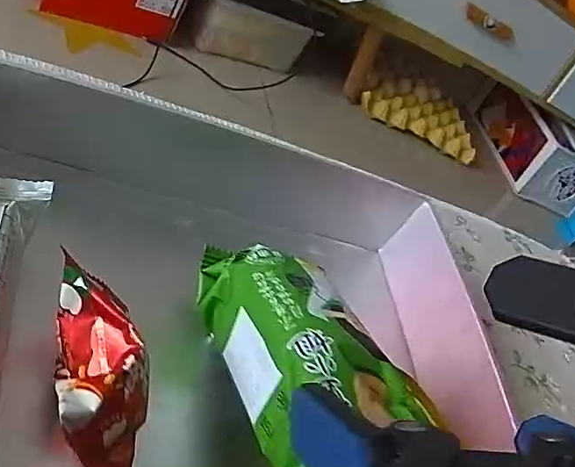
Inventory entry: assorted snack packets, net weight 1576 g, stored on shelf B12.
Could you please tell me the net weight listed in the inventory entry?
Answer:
The listed net weight is 1576 g.
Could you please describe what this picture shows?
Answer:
An open box holds several shiny packets, including a red one and a green one, with dark gripper parts at the edge of the view and a cluttered floor beyond.
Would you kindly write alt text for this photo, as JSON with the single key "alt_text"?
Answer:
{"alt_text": "View from a gripper into an open box containing wrapped packets, with a yellow egg tray on the floor in the background"}
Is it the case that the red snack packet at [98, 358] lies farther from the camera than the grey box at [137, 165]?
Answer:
Nope.
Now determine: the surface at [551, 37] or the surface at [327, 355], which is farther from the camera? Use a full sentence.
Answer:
Given the surface at [551, 37] and the surface at [327, 355], the farther one from the lens is the surface at [551, 37].
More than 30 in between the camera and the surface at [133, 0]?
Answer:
Yep.
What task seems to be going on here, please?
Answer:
Picking or placing packets in a box
